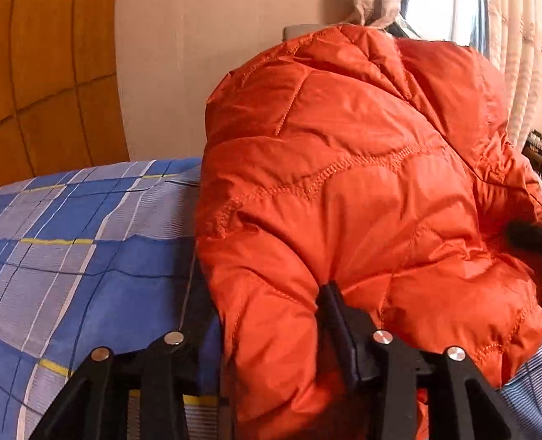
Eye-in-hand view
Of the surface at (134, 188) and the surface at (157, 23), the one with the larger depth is the surface at (157, 23).
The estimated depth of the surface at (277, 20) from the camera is 99.6 cm.
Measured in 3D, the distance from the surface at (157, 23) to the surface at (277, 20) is 64.1 cm.
